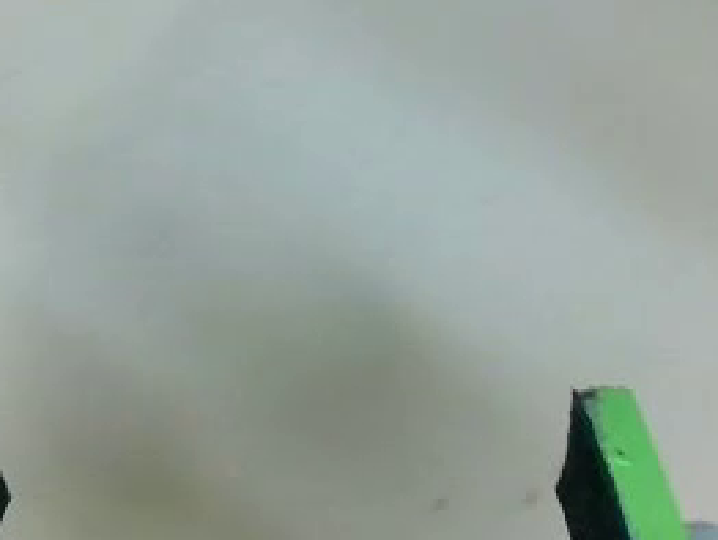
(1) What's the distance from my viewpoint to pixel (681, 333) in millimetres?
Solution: 277
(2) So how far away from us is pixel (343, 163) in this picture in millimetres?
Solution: 258
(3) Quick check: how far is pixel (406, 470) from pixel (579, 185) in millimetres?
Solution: 91
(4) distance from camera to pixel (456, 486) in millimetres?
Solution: 269
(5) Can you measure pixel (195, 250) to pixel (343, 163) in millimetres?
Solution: 45
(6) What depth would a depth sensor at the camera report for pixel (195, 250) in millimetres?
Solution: 253
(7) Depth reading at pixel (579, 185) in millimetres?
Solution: 269
